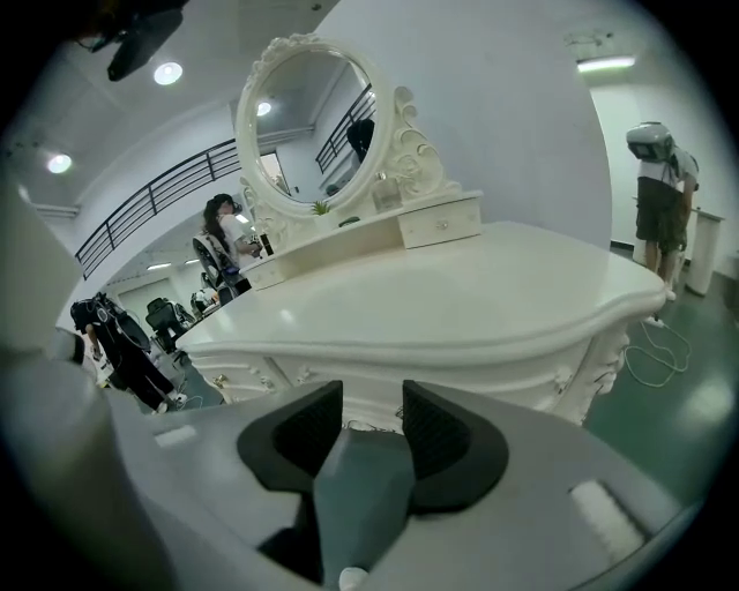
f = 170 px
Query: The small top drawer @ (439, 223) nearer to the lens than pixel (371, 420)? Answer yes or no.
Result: no
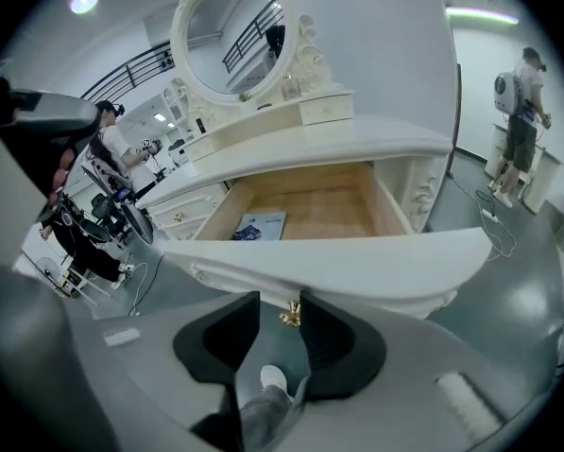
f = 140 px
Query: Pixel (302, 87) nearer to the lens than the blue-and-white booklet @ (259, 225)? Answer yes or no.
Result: no
